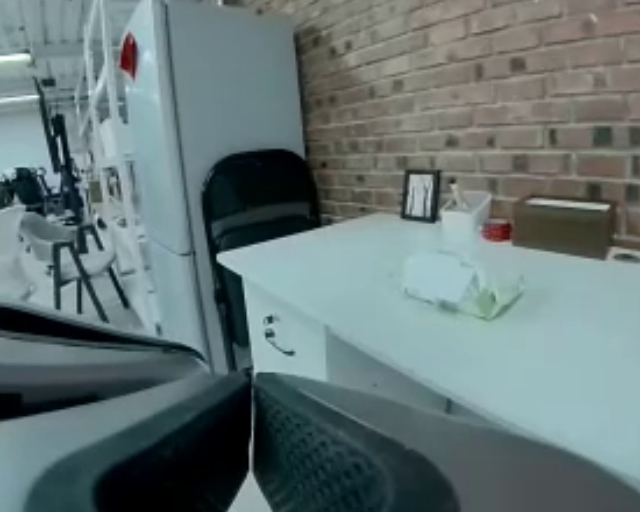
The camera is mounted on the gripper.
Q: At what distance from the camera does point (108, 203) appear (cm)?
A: ~201.3 cm
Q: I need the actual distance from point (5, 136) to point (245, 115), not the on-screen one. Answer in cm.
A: ~404.5 cm
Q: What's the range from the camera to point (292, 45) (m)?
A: ~1.163 m
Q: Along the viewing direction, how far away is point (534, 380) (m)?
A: ~0.354 m
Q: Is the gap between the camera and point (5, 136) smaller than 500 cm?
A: yes
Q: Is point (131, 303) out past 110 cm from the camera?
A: yes
